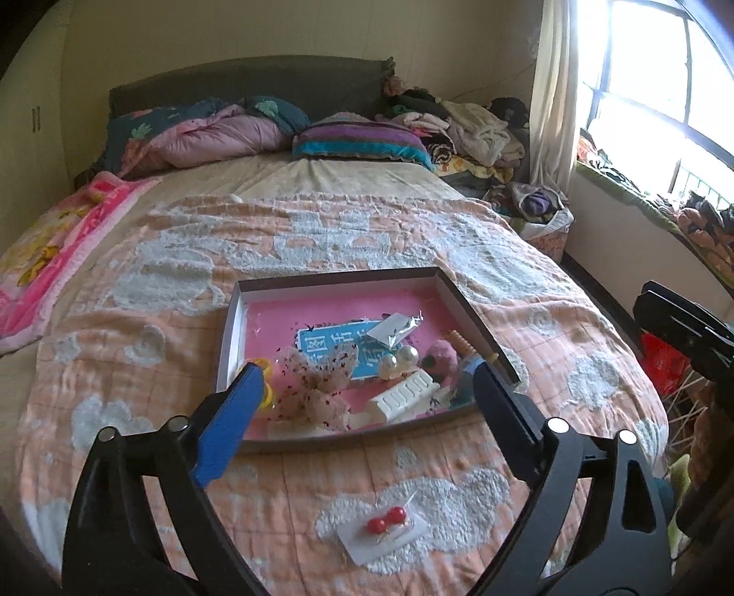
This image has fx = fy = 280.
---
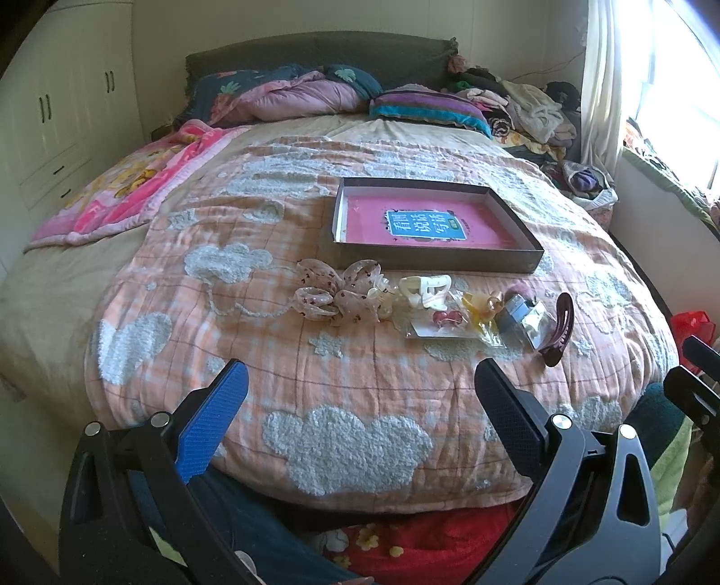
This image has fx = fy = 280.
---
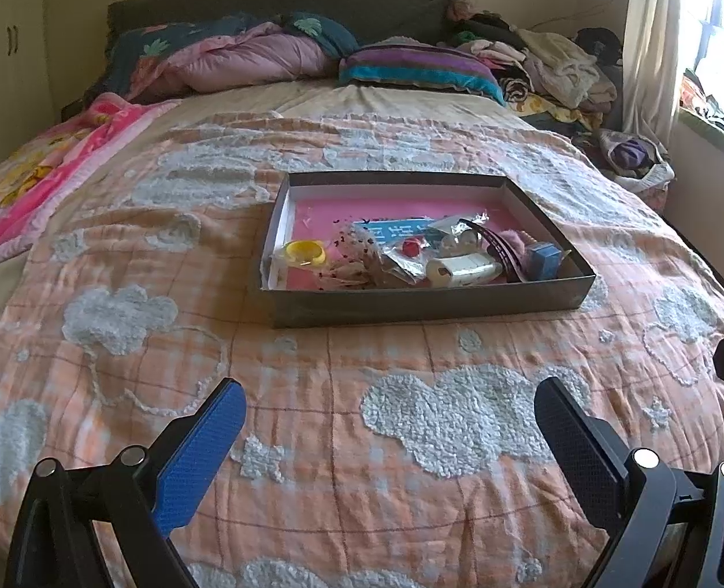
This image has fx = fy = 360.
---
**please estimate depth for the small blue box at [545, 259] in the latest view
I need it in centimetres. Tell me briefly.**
Roughly 29.4 cm.

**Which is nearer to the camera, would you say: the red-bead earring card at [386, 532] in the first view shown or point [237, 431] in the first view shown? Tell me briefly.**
Should be point [237, 431] in the first view shown.

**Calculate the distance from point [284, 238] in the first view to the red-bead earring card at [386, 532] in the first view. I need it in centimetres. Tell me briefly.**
Roughly 49.9 cm in a straight line.

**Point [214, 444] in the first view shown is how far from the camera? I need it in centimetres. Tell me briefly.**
Roughly 6.8 cm from the viewpoint.

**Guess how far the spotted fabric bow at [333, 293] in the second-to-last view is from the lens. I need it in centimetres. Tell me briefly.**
Roughly 30.2 cm.

